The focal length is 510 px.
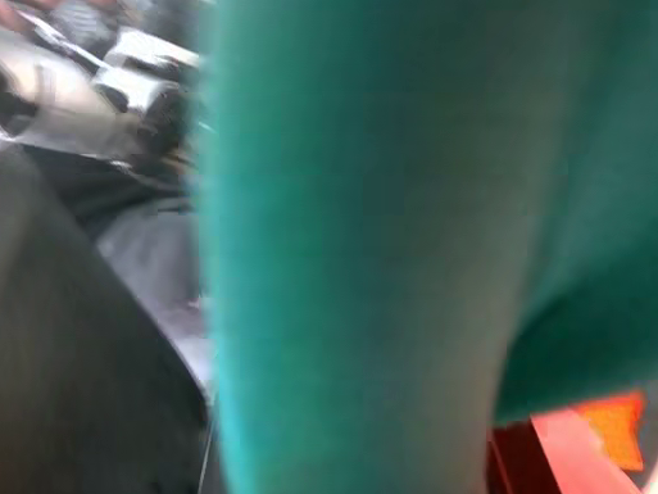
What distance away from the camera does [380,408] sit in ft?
0.200

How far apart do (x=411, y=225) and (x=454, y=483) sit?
33mm

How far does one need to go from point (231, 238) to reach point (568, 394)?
0.048 m

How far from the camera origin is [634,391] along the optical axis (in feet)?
0.219

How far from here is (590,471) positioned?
0.069 m

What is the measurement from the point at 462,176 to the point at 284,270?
0.023 m

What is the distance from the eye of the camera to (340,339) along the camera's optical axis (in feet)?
0.189

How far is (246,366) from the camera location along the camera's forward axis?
0.214ft

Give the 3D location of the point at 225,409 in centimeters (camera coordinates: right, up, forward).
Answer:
(-1.4, -2.2, 6.8)

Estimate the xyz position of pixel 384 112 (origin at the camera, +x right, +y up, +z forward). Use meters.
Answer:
(0.006, 0.014, 0.053)

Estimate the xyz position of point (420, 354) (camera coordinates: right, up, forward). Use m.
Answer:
(0.011, -0.013, 0.059)

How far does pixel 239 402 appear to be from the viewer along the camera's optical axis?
6.7cm

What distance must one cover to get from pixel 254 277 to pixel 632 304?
0.049 metres

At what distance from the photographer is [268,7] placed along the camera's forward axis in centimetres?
5.1

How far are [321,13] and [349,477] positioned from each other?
0.052 m

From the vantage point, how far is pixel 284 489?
0.062 metres

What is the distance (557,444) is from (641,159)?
0.128ft

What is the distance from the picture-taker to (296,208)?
0.058 metres
